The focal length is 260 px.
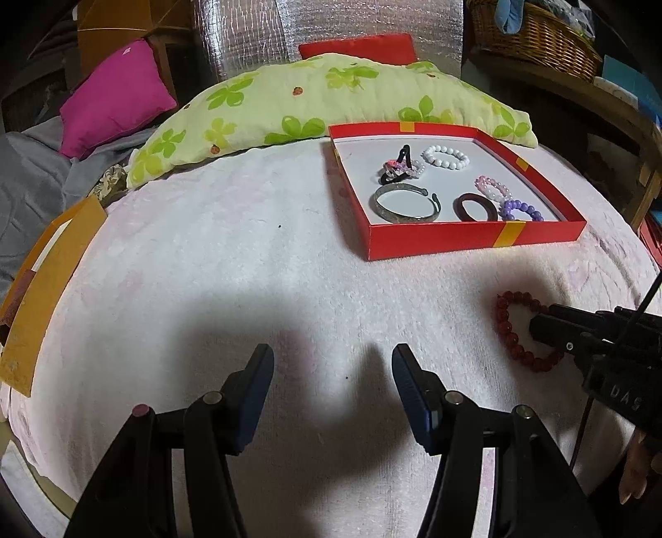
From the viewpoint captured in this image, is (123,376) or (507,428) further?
(123,376)

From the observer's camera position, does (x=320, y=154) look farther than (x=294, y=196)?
Yes

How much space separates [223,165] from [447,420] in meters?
0.428

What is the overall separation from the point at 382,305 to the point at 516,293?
0.104 m

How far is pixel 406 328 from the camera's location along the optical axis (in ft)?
0.499

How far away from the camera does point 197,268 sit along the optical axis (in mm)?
201

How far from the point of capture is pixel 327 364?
143 mm

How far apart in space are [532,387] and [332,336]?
0.451 feet

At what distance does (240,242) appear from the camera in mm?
216

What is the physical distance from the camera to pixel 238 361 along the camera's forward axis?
0.479 ft

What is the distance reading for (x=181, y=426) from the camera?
0.219 feet

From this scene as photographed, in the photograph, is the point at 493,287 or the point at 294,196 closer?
the point at 493,287

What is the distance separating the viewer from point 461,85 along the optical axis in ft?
1.122

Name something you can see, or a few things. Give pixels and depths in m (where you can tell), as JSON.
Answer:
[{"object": "box", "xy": [435, 240], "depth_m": 0.175}, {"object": "wicker basket", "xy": [534, 37]}, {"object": "green flowered pillow", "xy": [315, 107], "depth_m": 0.344}, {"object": "orange board", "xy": [50, 281]}, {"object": "magenta cushion", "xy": [116, 98]}]

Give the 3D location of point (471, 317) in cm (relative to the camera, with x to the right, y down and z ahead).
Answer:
(9.4, 2.2, 15.1)

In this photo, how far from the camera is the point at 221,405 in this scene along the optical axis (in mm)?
73

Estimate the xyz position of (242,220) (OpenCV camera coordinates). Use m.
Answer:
(-0.088, -0.064, 0.238)

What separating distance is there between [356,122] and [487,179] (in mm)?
236
